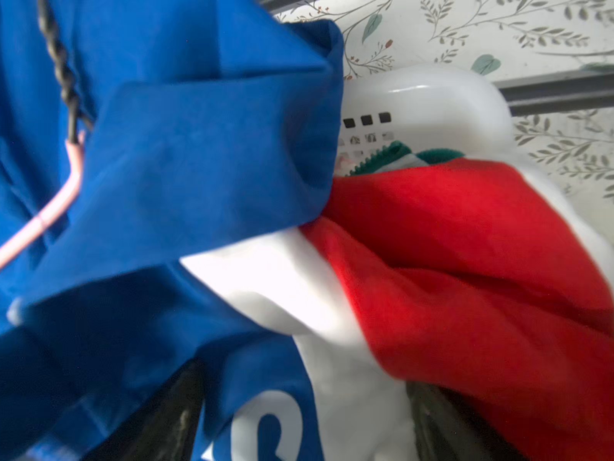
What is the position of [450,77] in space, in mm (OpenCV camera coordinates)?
(68, -68, 121)

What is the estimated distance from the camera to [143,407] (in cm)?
7.2

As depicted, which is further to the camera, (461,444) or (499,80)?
(499,80)

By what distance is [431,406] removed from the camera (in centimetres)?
7.9

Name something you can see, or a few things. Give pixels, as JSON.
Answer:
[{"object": "red-white-blue jacket", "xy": [190, 179]}]

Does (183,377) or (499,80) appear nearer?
(183,377)

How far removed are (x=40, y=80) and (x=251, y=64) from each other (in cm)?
6.7

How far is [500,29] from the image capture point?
0.215 m

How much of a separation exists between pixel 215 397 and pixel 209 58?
95mm

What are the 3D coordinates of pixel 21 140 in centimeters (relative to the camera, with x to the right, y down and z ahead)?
(-9.2, -2.7, 8.3)

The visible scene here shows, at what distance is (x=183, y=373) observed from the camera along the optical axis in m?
0.084

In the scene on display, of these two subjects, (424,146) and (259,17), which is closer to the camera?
(259,17)

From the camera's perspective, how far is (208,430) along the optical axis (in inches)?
3.21

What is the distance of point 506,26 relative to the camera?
21.3 cm

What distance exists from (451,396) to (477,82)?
0.120 meters

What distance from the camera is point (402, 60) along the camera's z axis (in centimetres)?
24.6

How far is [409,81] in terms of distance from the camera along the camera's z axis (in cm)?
13.1

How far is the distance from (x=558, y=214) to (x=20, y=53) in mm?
165
